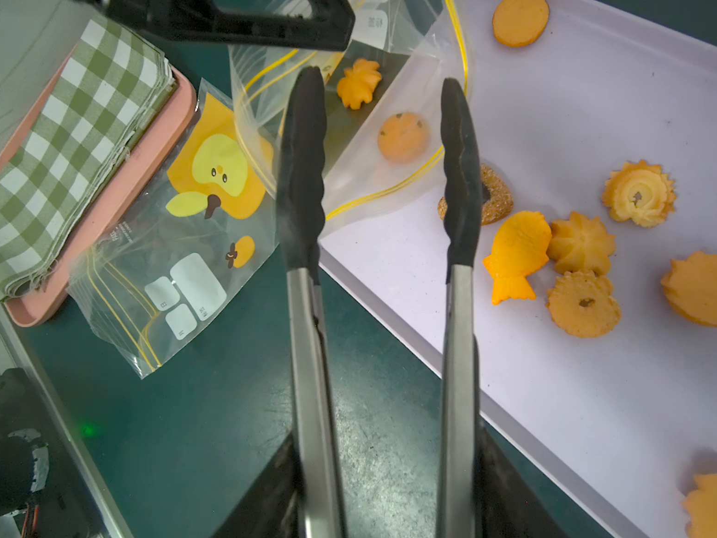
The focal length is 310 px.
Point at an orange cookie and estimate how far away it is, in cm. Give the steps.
Location: (402, 141)
Opposite edges: (386, 120), (420, 155)
Size in the image = √((420 − 386)² + (155 − 120)²) = 49 px
Physical size ≈ 4.1 cm
Distance = focal length × physical size ÷ size in the image = 310 × 4.1 ÷ 49 = 25.9 cm
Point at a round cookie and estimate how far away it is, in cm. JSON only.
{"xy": [498, 206], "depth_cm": 22.6}
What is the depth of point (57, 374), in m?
0.33
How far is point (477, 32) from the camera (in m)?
0.26
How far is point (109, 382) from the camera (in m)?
0.31
